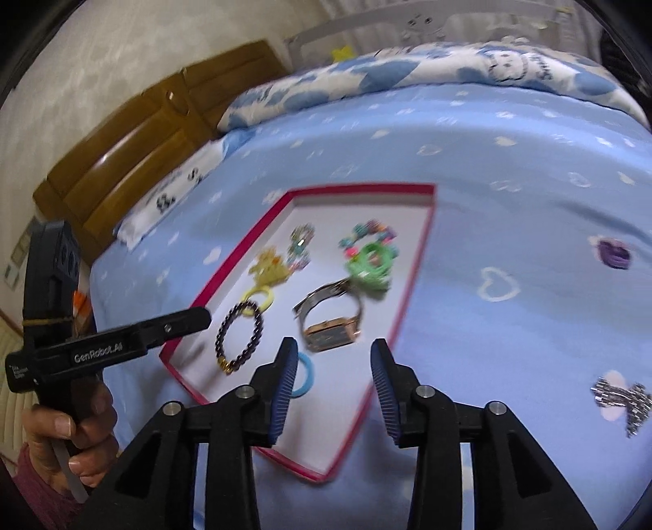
### If an object sitting exactly at the photo's centre swapped places with the wooden headboard near 177,116, which way would that object move, right or left? Format: JSON
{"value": "left"}

### Is the wooden headboard near 177,116 closer to the image's left edge than to its right edge? Format: JSON
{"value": "yes"}

